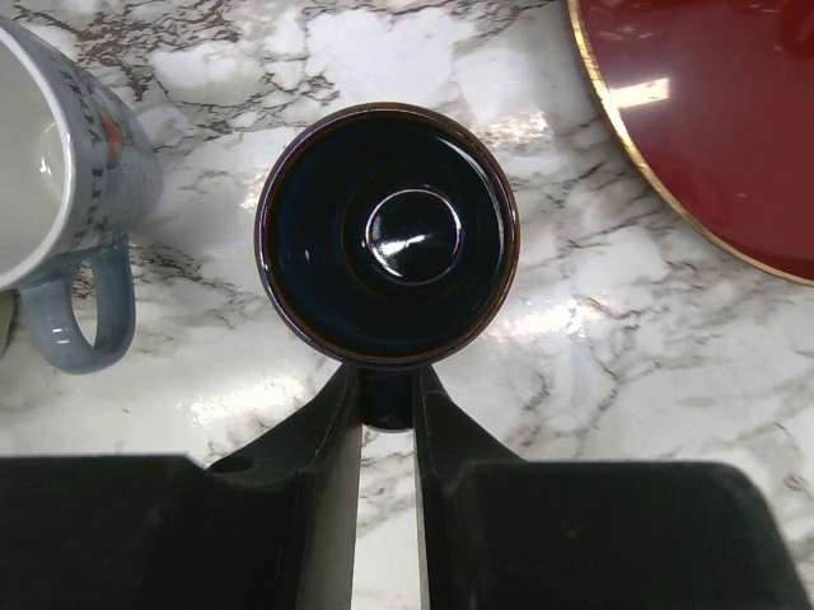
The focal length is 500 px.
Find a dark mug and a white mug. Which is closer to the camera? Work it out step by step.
Dark mug: pixel (388, 240), depth: about 14.7 cm
White mug: pixel (80, 172), depth: about 11.4 cm
Comparison: 11.4 < 14.7
Closer: white mug
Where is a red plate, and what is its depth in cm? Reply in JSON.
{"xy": [702, 81], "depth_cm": 20.3}
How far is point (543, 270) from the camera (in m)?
0.219
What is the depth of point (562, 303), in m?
0.223
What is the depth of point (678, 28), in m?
0.197
